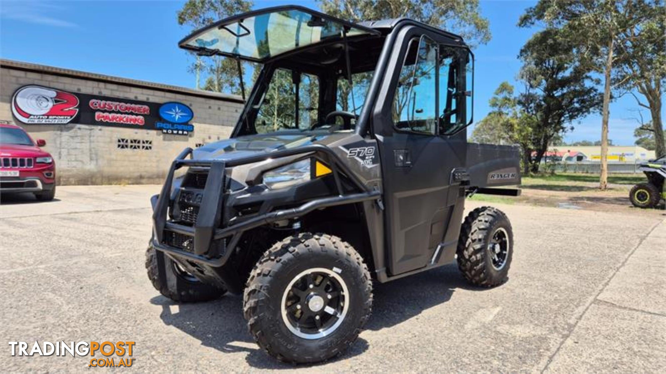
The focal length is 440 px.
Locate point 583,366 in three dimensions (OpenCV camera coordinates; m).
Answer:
(1.64, 1.18, 2.85)

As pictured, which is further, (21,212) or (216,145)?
(21,212)

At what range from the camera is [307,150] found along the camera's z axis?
113 inches

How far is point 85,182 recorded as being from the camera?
17078mm

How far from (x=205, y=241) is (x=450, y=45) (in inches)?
108

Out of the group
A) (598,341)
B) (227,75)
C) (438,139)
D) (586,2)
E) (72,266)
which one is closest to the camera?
(598,341)

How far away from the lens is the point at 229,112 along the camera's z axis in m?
21.5

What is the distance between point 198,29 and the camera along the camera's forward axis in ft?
11.8

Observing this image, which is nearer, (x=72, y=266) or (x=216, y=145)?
(x=216, y=145)

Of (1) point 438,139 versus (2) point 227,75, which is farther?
(2) point 227,75

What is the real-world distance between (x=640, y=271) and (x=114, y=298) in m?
6.07

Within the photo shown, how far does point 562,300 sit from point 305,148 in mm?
3103

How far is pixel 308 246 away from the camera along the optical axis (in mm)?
2762

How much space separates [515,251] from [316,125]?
4.21 m

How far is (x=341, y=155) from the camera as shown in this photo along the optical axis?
3.00m

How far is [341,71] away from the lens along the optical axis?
407cm

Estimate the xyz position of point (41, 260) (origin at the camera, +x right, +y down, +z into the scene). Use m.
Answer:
(-3.55, 0.90, 5.30)

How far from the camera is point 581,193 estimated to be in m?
20.1

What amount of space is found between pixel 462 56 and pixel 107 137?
1696 cm

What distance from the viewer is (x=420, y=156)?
3.60 meters

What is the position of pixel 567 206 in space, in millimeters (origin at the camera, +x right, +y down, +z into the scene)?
(7875, 644, 14617)

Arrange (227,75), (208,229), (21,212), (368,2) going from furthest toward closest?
(227,75) → (368,2) → (21,212) → (208,229)

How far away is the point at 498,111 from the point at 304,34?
38.1 metres
